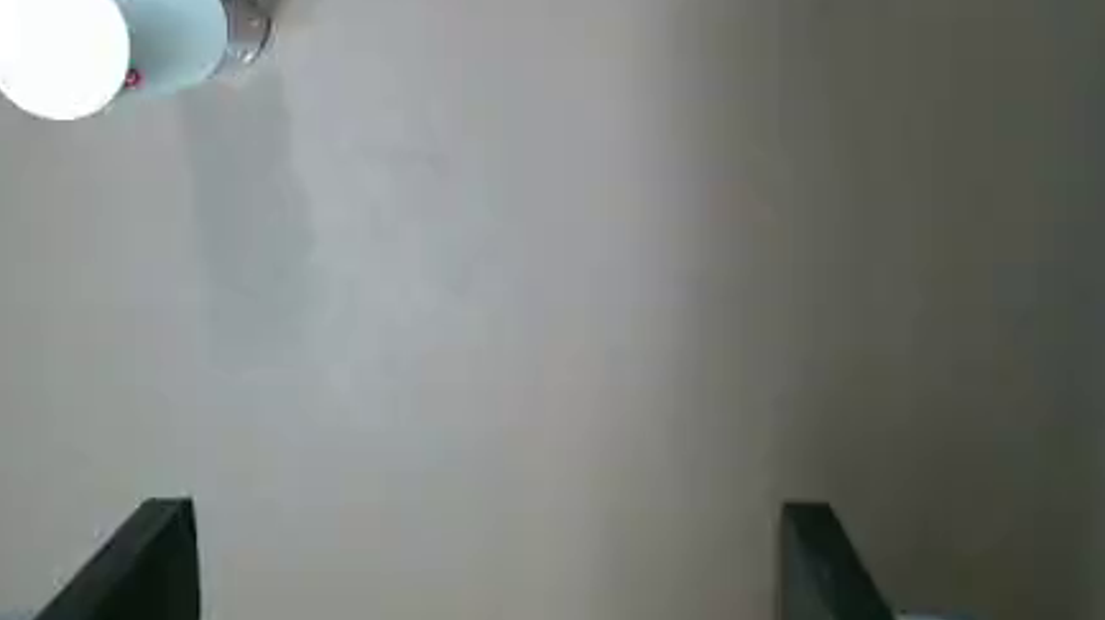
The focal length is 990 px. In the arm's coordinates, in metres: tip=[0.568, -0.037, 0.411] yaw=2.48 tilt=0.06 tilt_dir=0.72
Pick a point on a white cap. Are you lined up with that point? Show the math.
White cap: pixel (52, 34)
Spot straight below the gripper: (553, 150)
Gap right in the picture ≈ -0.189 m
Gap up in the picture ≈ 0.070 m
Picture right, in the arm's axes = (cos(yaw), sin(yaw)) = (cos(2.48), sin(2.48)) = (-0.789, 0.614)
Picture up, in the arm's axes = (-sin(yaw), cos(yaw)) = (-0.614, -0.789)
Move = gap right × picture right + gap up × picture up = -0.189 × (-0.789, 0.614) + 0.070 × (-0.614, -0.789) = (0.106, -0.171) m
New position = tip + move = (0.568, -0.037) + (0.106, -0.171) = (0.674, -0.208) m
Distance to move = √(0.106² + (-0.171)²) = 0.201 m
Lined up (within 0.02 m)? 0.201 ≥ 0.02, so no
